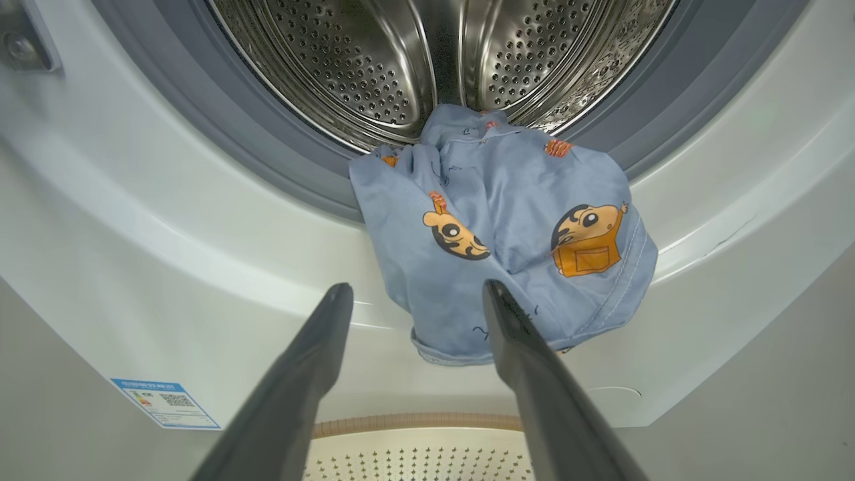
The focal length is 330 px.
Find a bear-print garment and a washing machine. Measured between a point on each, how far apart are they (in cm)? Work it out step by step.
Bear-print garment: at (507, 227), depth ≈ 18.2 cm
Washing machine: at (133, 267), depth ≈ 18.7 cm
Difference across the image ≈ 21.7 cm
Depth difference = 18.7 - 18.2 = 0.5 cm
Distance = sqrt(difference across the image^2 + depth difference^2) = sqrt(21.7^2 + 0.5^2) = 21.7 cm
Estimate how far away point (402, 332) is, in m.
0.24
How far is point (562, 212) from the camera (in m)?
0.18
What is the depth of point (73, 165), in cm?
15.7
